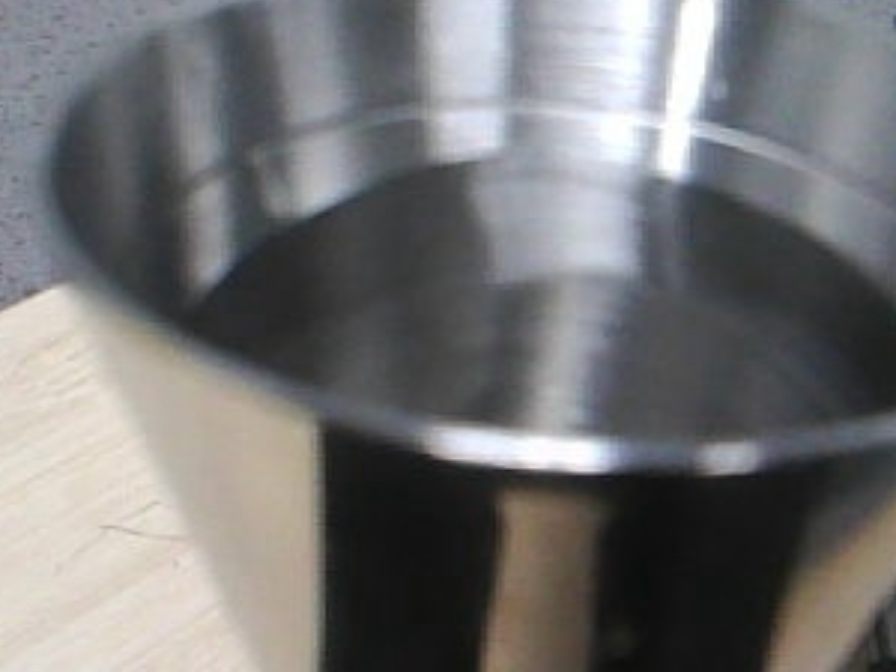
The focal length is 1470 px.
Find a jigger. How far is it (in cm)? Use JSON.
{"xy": [574, 318], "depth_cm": 9.8}
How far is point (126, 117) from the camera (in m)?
0.079
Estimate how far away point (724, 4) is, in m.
0.090
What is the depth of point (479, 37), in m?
0.092
